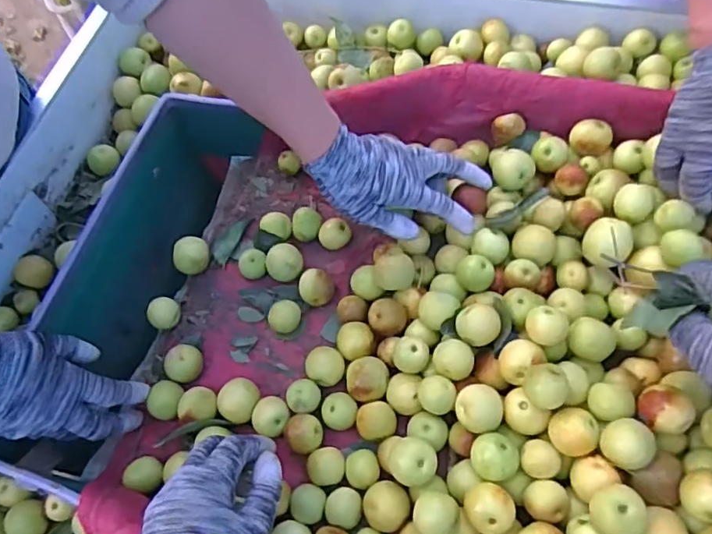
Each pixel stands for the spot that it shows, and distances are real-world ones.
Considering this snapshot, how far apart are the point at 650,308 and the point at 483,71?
287mm

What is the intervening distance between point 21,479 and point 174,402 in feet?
0.422

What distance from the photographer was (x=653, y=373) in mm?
464

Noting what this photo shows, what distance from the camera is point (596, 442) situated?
418mm

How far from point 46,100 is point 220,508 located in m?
0.474

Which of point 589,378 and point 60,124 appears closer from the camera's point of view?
point 589,378

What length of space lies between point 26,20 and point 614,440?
199.9 cm

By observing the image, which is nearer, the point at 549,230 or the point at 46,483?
the point at 46,483

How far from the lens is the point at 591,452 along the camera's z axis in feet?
1.391

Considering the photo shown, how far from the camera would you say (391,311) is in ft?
1.664

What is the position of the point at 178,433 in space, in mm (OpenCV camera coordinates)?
(-155, 145, 489)

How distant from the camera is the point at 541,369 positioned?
424 mm

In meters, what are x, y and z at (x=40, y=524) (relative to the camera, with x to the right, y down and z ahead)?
(-0.273, 0.223, 0.483)

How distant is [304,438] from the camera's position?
18.80 inches

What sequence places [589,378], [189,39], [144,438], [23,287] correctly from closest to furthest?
[189,39], [589,378], [144,438], [23,287]

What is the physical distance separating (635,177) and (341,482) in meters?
0.393

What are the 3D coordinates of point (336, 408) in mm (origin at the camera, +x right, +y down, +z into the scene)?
(-17, 122, 483)

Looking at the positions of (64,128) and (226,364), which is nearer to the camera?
(226,364)

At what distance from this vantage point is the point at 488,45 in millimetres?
601

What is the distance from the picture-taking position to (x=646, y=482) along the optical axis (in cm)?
40.9

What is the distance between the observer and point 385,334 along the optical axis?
1.665ft

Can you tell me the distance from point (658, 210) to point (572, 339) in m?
0.134

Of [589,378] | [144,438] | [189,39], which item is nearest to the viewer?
[189,39]
